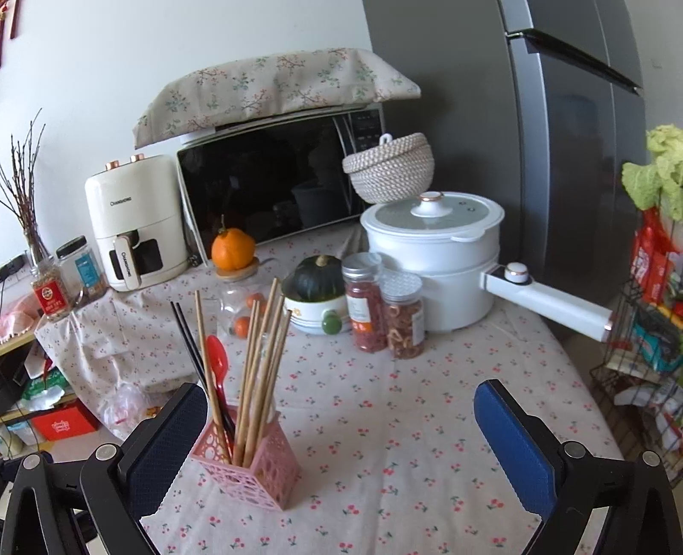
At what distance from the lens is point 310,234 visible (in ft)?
2.45

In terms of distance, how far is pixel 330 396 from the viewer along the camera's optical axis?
0.43 m

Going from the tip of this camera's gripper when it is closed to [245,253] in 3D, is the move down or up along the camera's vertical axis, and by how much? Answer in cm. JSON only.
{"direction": "up", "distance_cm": 9.4}

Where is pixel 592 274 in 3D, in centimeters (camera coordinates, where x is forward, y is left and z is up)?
(74.4, -76.2, 3.9)

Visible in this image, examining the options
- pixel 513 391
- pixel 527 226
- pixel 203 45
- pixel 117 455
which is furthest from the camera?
pixel 203 45

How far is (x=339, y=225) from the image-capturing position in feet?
2.52

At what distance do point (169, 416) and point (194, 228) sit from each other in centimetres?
59.3

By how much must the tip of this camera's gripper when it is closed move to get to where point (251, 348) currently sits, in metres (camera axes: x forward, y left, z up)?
(0.143, 0.084, -0.019)

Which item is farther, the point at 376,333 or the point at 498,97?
the point at 498,97

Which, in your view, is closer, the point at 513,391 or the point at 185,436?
the point at 185,436

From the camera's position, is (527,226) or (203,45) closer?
(527,226)

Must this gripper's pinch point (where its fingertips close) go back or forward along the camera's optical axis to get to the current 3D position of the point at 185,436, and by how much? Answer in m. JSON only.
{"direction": "back", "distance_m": 0.041}

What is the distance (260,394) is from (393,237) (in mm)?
284

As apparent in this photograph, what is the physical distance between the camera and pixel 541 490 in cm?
5.8

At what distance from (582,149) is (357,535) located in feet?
2.71

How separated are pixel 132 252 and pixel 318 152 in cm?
46.8

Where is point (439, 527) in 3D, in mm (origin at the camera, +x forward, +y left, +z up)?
(235, -95, -238)

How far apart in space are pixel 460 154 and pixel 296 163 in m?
0.40

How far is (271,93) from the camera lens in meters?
0.52

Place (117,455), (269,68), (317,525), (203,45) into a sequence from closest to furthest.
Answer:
(117,455) → (317,525) → (269,68) → (203,45)

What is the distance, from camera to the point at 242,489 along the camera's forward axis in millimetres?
261

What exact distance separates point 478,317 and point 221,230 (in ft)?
1.53

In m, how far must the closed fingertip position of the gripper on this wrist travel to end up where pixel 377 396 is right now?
0.31

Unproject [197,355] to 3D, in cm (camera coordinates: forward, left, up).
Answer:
(30.5, 15.5, -7.3)

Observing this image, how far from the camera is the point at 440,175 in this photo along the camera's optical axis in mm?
795

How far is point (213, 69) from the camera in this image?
1.530 feet

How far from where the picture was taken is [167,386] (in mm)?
667
